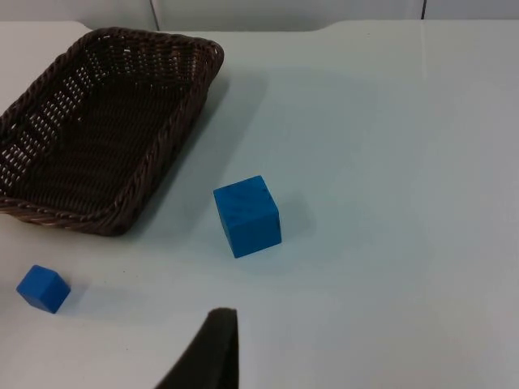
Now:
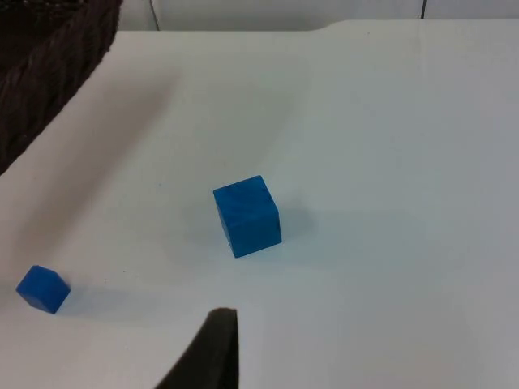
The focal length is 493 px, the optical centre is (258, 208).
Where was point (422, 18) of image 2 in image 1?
[422, 18]
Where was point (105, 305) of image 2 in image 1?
[105, 304]
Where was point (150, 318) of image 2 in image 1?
[150, 318]
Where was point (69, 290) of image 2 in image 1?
[69, 290]
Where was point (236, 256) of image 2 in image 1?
[236, 256]
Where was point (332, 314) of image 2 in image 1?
[331, 314]
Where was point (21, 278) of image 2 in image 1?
[21, 278]
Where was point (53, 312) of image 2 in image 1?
[54, 312]
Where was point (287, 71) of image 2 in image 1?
[288, 71]
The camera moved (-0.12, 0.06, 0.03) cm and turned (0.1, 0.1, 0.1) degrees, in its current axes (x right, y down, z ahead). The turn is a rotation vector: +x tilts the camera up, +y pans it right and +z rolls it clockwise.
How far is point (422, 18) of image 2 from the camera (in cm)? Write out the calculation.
In image 1: (422, 18)
Lens distortion: small
With the camera's turn undone = (422, 18) rotated by (-0.1, -0.1, -0.1) degrees = (421, 19)
Disparity in x = 421 - 422 = -1 px, too small to triangulate
Depth ≈ 71.5 cm
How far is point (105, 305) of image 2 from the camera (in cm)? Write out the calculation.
In image 1: (105, 304)
Lens distortion: small
With the camera's turn undone = (105, 304) rotated by (-0.1, -0.1, -0.1) degrees = (104, 305)
Disparity in x = 104 - 105 = -1 px, too small to triangulate
Depth ≈ 45.6 cm
